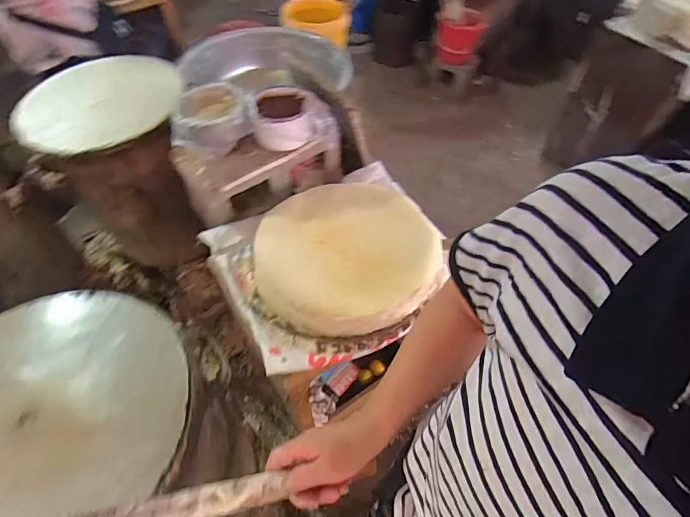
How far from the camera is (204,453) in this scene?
2.107ft

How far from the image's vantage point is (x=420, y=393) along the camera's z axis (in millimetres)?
452

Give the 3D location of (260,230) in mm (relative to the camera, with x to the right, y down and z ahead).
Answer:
(-178, -59, 840)

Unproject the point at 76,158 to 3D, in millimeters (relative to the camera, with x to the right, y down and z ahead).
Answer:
(-601, -225, 890)

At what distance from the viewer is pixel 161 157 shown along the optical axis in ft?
3.10

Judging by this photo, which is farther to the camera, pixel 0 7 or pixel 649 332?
pixel 0 7

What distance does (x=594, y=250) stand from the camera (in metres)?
0.22

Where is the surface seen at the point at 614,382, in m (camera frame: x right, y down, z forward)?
(0.120, 0.056, 0.178)

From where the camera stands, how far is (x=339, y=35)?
1.56 m

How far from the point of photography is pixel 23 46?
122.7cm

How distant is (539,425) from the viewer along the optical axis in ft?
0.77

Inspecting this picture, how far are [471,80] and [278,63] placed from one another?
125.6 centimetres

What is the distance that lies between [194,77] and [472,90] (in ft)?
5.12

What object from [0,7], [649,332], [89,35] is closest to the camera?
[649,332]

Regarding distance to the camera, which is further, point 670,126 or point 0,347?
point 670,126

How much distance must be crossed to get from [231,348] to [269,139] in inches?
26.21

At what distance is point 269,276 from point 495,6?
2130 mm

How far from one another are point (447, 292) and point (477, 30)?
7.187ft

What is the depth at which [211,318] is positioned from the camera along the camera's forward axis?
126.8cm

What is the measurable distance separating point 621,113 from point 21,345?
6.675 feet

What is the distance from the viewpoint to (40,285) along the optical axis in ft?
3.52

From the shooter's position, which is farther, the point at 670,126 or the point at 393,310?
the point at 670,126

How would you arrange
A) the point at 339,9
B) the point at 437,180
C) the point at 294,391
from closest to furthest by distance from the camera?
the point at 294,391 → the point at 339,9 → the point at 437,180
